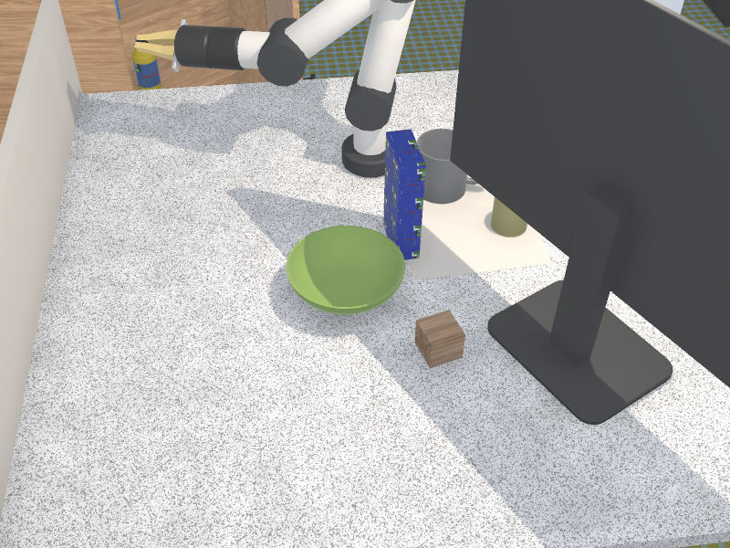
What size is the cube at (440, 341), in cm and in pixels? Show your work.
Real size ≈ 6.6 cm
Edge pixels: (432, 315), (447, 361)
Size in the image = sqrt((447 - 432)^2 + (361 - 315)^2) = 48 px
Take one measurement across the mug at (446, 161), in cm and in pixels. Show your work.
Real size ≈ 12.4 cm
Edge pixels: (443, 129), (452, 202)
Size in the image = sqrt((452 - 443)^2 + (202 - 129)^2) = 74 px
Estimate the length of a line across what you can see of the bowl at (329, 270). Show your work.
Real size ≈ 17.3 cm
Edge pixels: (286, 270), (404, 270)
Size in the image = 404 - 286 = 118 px
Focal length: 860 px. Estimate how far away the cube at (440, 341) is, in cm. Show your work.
Depth = focal length * real size / size in the image = 860 * 6.6 / 48 = 118.2 cm
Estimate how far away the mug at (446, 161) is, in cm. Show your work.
Depth = focal length * real size / size in the image = 860 * 12.4 / 74 = 144.1 cm
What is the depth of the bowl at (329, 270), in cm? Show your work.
Depth = focal length * real size / size in the image = 860 * 17.3 / 118 = 126.1 cm
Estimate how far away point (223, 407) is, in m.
1.128
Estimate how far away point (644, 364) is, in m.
1.171
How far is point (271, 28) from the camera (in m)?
1.357
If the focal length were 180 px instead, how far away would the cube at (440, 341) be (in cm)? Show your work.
Depth = focal length * real size / size in the image = 180 * 6.6 / 48 = 24.8 cm
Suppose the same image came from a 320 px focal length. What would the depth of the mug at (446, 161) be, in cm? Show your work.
Depth = focal length * real size / size in the image = 320 * 12.4 / 74 = 53.6 cm
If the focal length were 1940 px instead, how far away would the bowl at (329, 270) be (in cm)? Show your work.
Depth = focal length * real size / size in the image = 1940 * 17.3 / 118 = 284.4 cm
